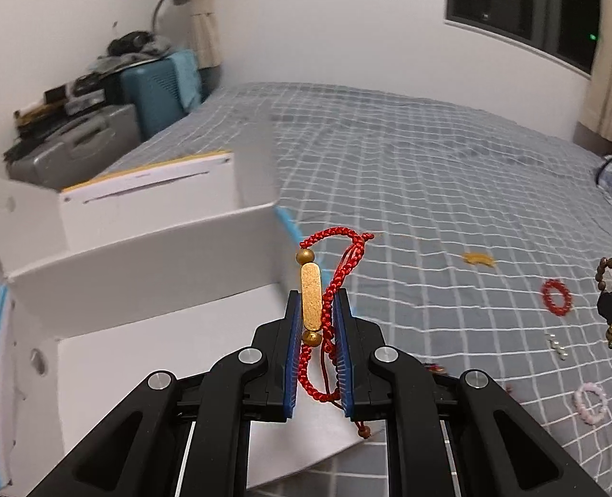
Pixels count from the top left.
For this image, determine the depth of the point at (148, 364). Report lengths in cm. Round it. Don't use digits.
Twenty-eight centimetres.
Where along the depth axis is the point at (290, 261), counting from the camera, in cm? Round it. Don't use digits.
Thirty centimetres.
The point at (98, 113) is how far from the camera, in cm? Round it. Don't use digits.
Sixty-nine centimetres.
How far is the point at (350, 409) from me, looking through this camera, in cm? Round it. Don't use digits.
Six centimetres.
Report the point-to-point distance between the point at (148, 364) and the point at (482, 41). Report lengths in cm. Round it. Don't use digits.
One hundred forty-two centimetres.
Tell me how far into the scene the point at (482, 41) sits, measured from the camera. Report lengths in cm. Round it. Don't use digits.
Eighty-one centimetres.
